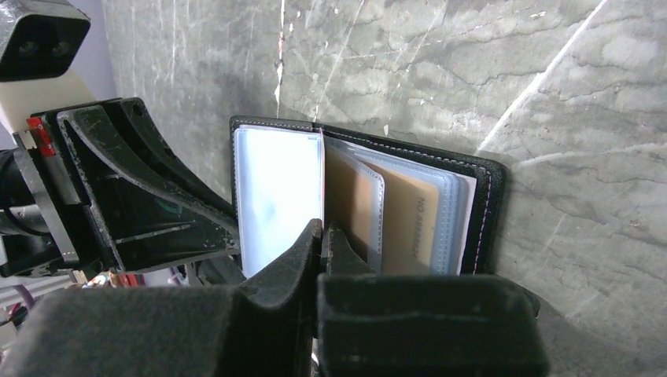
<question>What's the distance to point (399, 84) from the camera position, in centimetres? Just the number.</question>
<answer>13.4</answer>
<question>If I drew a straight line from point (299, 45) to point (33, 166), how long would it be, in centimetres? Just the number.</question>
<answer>15.0</answer>
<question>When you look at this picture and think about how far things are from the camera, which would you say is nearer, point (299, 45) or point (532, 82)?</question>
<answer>point (532, 82)</answer>
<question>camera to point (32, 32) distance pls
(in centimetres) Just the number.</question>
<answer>16.3</answer>
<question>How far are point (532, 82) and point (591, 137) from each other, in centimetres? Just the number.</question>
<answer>2.2</answer>
